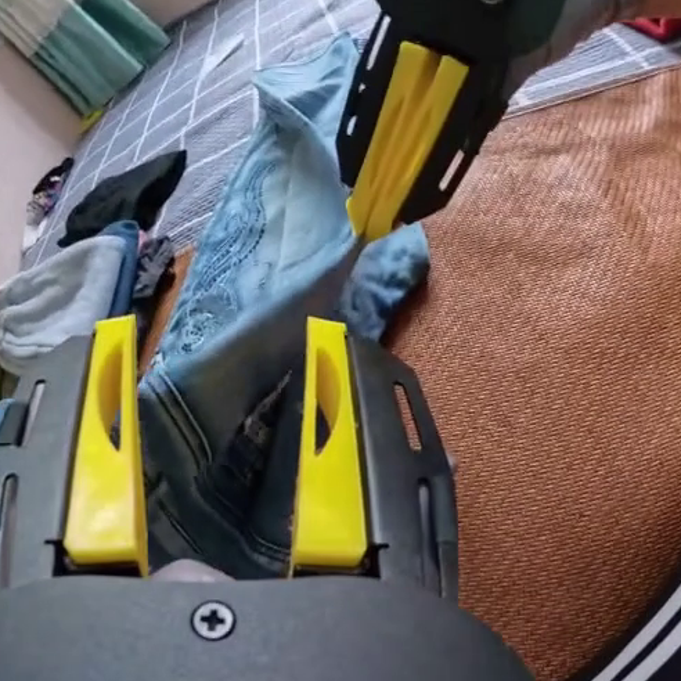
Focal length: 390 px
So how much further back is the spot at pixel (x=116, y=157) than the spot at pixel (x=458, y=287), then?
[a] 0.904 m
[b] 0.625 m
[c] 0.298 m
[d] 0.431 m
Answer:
a
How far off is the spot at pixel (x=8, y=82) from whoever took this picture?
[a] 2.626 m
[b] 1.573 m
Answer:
b
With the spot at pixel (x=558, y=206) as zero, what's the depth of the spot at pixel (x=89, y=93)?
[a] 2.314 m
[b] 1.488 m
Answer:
b
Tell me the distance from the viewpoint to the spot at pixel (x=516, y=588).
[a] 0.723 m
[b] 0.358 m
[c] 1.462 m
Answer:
b
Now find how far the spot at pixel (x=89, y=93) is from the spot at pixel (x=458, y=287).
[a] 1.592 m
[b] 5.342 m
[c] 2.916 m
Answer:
c
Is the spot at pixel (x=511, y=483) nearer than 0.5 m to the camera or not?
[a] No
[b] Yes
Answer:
b
